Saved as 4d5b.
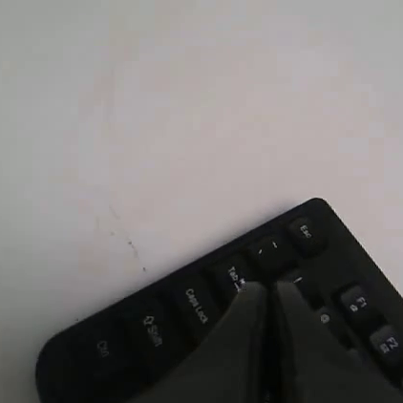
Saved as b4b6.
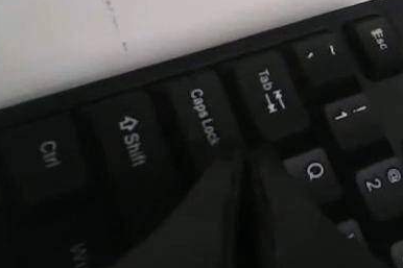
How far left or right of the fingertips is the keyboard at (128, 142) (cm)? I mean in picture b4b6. Compared with the fingertips, the keyboard at (128, 142) sits off to the side by 2.7 centimeters to the left.
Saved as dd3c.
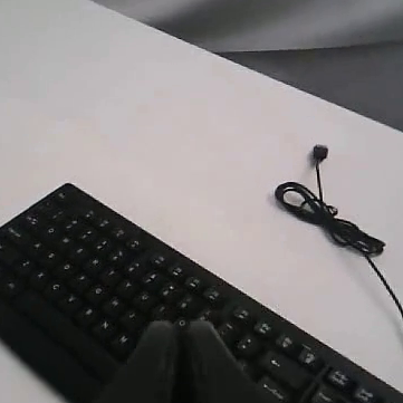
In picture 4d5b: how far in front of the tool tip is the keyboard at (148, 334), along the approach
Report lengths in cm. The along-axis distance from the fingertips to the keyboard at (148, 334) works out to 5.2 centimeters.
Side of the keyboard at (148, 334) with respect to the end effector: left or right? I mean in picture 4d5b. To reach the keyboard at (148, 334), the hand has to go left.
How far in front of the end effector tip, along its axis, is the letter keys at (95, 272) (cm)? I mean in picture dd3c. Measured along the approach axis, the fingertips are short of the letter keys at (95, 272) by 30.6 centimeters.
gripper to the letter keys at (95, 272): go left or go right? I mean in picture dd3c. The letter keys at (95, 272) is positioned to the gripper's left.
